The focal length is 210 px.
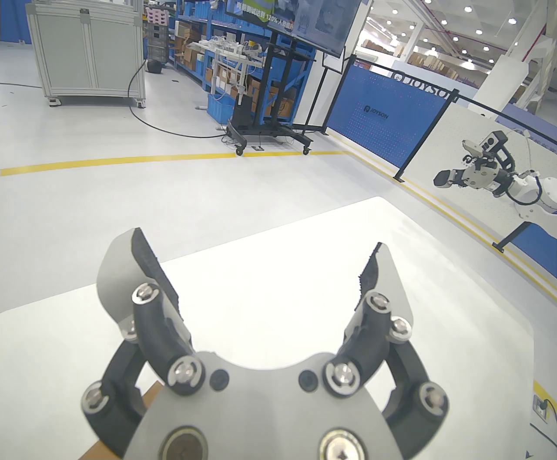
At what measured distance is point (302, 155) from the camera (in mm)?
2594

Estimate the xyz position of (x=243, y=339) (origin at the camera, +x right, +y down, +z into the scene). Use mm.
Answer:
(-31, 142, 279)

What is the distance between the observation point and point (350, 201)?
2.045 m

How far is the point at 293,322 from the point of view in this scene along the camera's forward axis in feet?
1.053

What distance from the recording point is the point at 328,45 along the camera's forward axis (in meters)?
2.043

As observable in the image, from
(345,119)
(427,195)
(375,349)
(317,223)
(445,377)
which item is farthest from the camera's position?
(345,119)

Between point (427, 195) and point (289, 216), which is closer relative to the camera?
point (289, 216)

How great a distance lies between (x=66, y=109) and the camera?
1975 millimetres

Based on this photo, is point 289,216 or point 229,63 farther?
point 229,63

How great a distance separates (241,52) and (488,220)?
339.8 centimetres

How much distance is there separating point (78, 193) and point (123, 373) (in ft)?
5.279

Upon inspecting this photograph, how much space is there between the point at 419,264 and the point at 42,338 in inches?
29.08

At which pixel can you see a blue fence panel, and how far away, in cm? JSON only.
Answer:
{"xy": [383, 114], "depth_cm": 286.8}

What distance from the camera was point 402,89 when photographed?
8.546ft

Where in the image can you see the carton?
(150, 394)

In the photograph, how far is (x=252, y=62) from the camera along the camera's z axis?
6.937 ft

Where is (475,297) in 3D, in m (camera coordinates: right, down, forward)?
(0.554, 0.167, 0.513)

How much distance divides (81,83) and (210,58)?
218.8 centimetres

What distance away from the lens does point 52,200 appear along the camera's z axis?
111.8cm
